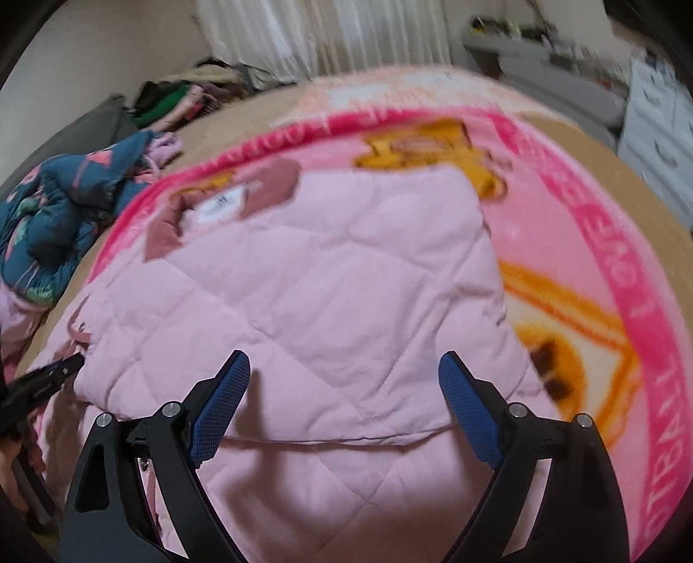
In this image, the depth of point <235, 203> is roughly 301 millimetres.
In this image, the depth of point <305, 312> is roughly 141 millimetres.
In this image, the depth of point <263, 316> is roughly 148 millimetres.
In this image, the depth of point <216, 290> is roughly 169 millimetres.
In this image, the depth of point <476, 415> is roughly 75 millimetres.
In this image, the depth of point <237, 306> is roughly 158 millimetres.
